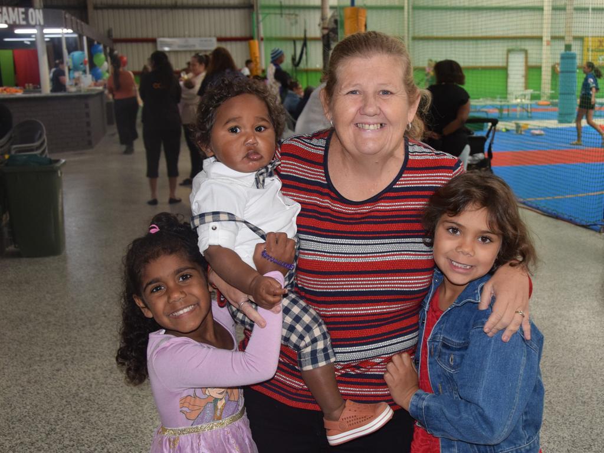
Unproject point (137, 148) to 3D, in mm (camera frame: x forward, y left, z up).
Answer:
(13305, 3677, 1743)

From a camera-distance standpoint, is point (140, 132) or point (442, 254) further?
point (140, 132)

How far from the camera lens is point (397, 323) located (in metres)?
1.51

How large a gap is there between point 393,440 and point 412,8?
8035mm

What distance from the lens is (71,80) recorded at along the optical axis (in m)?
14.5

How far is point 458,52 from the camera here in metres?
20.4

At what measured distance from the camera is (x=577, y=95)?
43.6 feet

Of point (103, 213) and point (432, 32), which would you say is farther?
point (432, 32)

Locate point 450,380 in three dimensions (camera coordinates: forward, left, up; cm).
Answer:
(140, -35, -36)

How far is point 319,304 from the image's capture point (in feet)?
4.88

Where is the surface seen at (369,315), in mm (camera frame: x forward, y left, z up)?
(1462, -166, -219)

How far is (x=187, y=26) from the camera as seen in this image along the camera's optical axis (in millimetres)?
25578

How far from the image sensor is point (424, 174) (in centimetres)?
151

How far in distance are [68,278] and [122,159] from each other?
721 cm

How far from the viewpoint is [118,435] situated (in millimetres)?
2531

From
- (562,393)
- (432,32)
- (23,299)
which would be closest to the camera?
(562,393)

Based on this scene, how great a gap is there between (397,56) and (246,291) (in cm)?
68

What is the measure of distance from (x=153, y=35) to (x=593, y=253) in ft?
78.8

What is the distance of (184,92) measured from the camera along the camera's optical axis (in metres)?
8.92

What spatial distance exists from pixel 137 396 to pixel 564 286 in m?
2.85

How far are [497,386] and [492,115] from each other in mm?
17696

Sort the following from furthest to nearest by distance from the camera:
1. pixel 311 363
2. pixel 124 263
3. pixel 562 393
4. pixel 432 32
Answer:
pixel 432 32 > pixel 562 393 > pixel 124 263 > pixel 311 363

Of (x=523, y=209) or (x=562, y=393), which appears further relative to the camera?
(x=523, y=209)
